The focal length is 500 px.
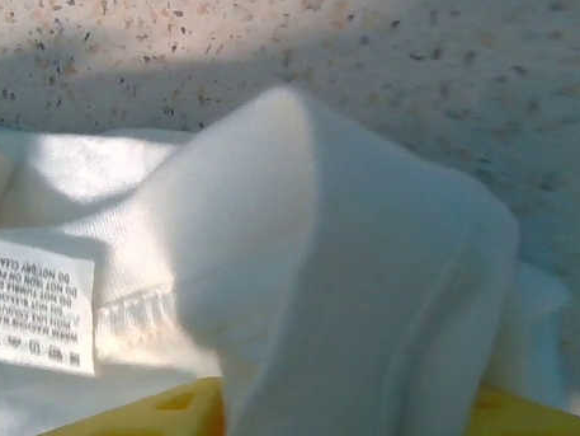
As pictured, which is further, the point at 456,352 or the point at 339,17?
the point at 339,17

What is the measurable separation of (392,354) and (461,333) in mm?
11

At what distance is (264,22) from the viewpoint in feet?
0.36

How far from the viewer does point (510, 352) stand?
89 millimetres

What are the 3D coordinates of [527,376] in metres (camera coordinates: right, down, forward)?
(0.044, 0.029, 0.089)

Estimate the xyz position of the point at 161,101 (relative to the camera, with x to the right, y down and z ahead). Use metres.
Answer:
(-0.031, -0.029, 0.124)

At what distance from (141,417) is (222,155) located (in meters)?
0.05

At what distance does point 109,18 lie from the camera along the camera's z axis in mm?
127

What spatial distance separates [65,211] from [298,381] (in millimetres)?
78

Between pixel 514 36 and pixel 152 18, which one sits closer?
pixel 514 36

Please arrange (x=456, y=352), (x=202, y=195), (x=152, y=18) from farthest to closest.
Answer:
(x=152, y=18)
(x=202, y=195)
(x=456, y=352)

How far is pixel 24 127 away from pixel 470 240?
127 millimetres

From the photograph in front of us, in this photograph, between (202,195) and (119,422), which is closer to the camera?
(119,422)

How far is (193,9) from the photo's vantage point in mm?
117

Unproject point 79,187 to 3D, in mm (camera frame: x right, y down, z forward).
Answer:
(-50, -7, 121)

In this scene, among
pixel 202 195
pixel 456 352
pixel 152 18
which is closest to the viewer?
pixel 456 352

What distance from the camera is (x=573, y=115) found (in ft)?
0.29

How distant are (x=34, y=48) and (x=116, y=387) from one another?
0.304 feet

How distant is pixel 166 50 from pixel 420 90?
6.2 cm

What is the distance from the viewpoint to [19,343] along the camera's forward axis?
0.386ft

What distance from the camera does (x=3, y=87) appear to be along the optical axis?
14.6 cm

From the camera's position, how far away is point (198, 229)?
0.10m

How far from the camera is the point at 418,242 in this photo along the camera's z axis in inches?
2.98
